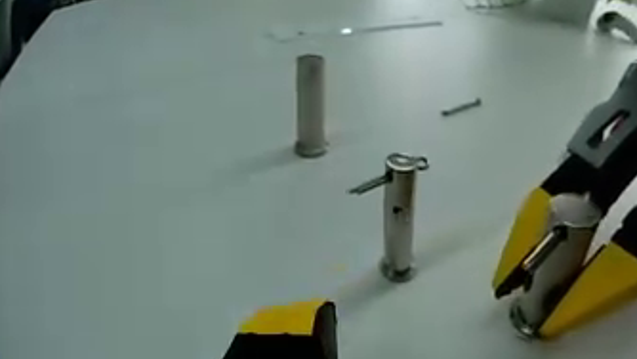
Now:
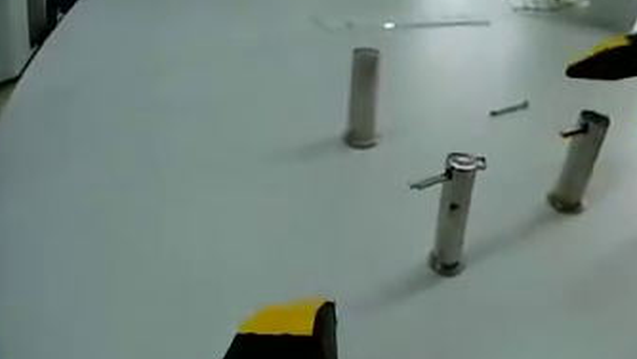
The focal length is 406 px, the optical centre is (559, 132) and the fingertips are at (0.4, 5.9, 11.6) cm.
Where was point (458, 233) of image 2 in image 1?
[406, 237]
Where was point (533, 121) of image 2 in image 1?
[485, 117]
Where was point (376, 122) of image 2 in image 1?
[324, 130]
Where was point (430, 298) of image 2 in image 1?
[384, 305]
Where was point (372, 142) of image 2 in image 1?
[322, 150]
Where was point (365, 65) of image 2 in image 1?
[308, 73]
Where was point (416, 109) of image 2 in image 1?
[370, 114]
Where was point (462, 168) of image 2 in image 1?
[401, 170]
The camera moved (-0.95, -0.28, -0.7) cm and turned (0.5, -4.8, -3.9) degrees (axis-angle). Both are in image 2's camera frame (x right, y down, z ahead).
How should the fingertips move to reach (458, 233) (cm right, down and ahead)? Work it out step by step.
In image 1: (406, 237)
Lens distortion: too large to triangulate
Estimated depth ≈ 17.8 cm
Right of the camera ≈ -4.6 cm
Down from the camera ≈ 4.6 cm
Offset = (right, down, depth) - fingertips = (-4.6, 4.6, 17.8) - (0.4, 5.9, 11.6) = (-5.0, -1.3, 6.2) cm
Between the fingers? no
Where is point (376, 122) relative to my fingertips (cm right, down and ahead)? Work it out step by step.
In image 1: (324, 130)
Lens distortion: too large to triangulate
Estimated depth ≈ 28.8 cm
Right of the camera ≈ -13.9 cm
Down from the camera ≈ -0.8 cm
Offset = (right, down, depth) - fingertips = (-13.9, -0.8, 28.8) - (0.4, 5.9, 11.6) = (-14.3, -6.7, 17.2) cm
Between the fingers? no
